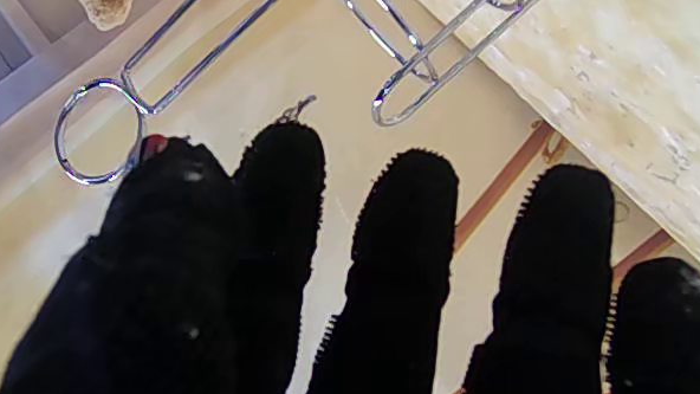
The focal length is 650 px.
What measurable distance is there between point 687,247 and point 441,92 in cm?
19.2

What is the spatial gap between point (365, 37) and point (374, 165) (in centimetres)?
10.4

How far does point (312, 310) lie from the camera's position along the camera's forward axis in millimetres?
457

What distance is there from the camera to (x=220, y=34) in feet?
1.70

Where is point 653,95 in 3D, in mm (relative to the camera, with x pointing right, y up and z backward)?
(124, 41, -282)

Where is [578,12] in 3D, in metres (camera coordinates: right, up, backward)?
(0.094, 0.076, -0.283)

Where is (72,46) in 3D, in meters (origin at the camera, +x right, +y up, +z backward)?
(-0.233, 0.125, -0.526)

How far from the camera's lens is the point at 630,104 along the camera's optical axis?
0.31 metres

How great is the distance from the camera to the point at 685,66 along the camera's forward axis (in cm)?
24.5

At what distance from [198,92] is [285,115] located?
0.07 meters

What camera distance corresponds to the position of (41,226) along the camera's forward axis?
0.48 metres

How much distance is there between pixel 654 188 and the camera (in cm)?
36.1

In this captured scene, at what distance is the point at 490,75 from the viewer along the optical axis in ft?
1.58

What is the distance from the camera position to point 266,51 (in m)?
0.51

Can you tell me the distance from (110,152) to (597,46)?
36.2 cm

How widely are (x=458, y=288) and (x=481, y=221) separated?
49 millimetres

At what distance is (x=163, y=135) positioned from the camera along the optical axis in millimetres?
495

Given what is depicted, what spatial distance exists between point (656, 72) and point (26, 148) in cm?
44.9
